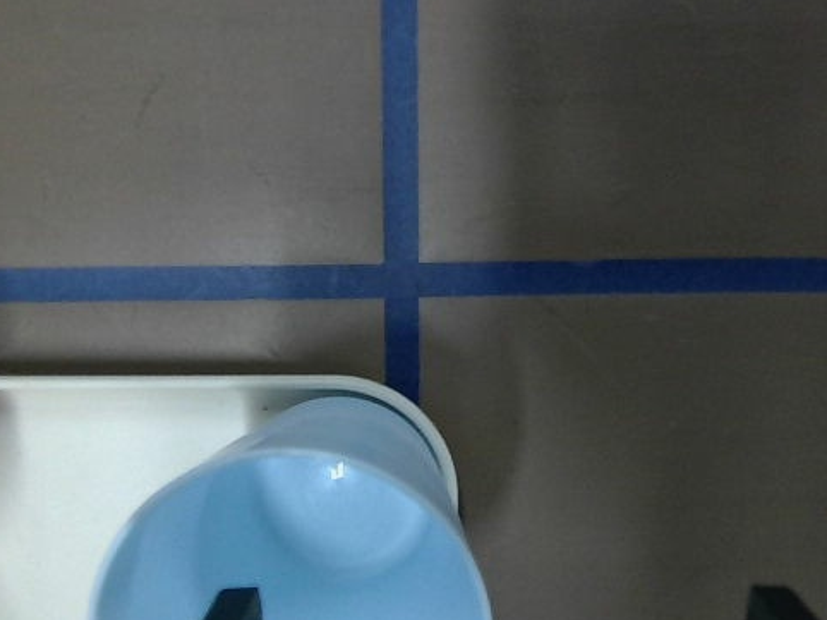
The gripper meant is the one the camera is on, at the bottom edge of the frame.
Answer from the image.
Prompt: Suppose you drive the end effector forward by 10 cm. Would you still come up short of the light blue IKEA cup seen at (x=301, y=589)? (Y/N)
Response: N

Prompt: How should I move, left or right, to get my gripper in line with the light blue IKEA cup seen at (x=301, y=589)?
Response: Left, as far as I can tell.

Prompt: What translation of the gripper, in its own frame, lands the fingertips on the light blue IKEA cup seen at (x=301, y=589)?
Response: Go 5.5 cm left, 2.6 cm down and 6.1 cm forward.

